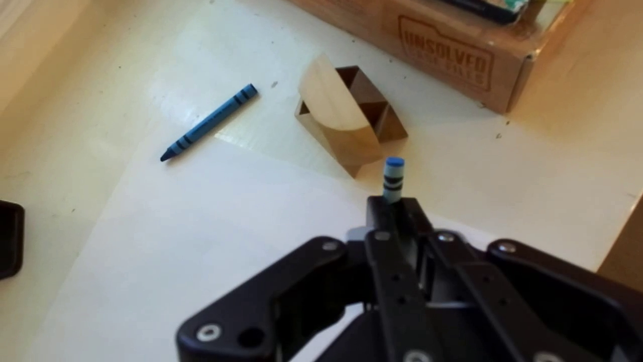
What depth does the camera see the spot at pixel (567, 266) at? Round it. About 4 in from the camera.
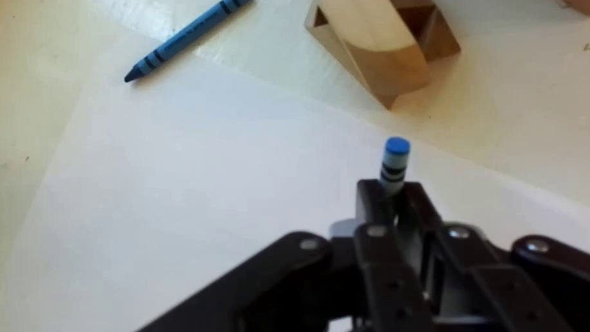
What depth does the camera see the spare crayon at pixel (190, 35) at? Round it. About 10 in from the camera.
